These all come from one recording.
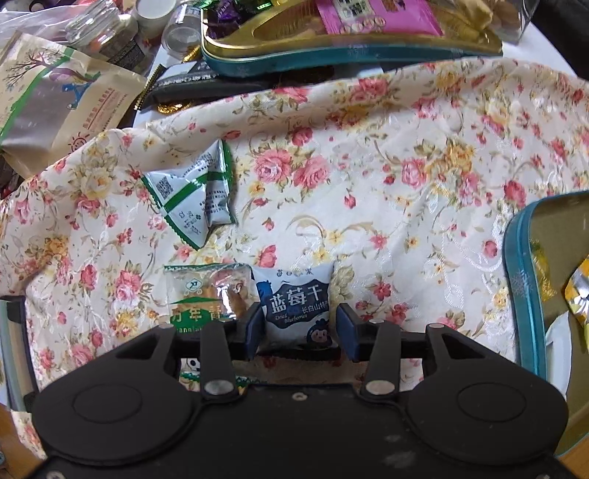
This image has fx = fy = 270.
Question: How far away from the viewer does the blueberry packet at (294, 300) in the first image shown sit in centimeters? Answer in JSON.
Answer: {"result_cm": 14}

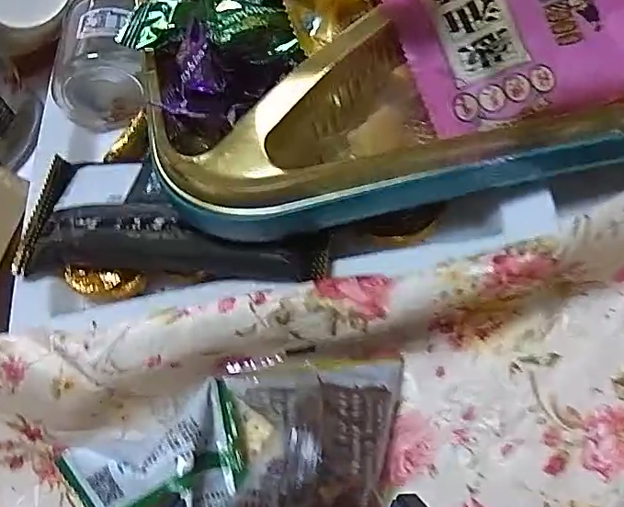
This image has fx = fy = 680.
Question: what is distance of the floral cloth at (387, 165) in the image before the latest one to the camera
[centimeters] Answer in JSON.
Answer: {"result_cm": 18}

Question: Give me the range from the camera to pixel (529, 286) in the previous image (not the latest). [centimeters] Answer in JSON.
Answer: {"result_cm": 13}

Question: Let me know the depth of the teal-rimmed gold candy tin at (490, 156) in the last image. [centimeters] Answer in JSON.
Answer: {"result_cm": 22}

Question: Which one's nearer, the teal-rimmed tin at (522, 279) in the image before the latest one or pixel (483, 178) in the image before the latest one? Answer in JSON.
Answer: {"result": "teal-rimmed tin at (522, 279) in the image before the latest one"}

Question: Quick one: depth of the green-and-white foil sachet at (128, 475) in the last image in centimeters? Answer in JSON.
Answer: {"result_cm": 21}

